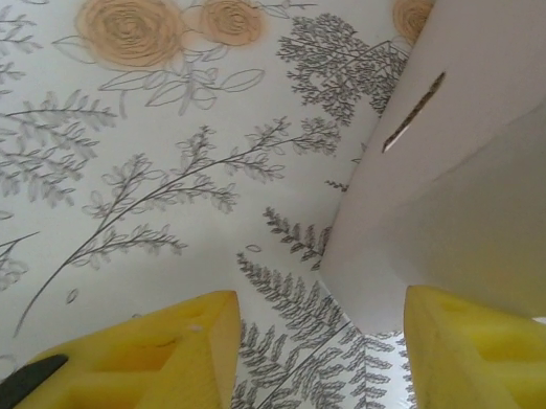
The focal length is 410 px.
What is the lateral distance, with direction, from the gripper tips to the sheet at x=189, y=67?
5.3 centimeters left
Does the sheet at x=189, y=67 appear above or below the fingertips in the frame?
above
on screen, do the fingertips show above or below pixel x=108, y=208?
below
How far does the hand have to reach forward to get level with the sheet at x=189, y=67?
9.6 centimeters
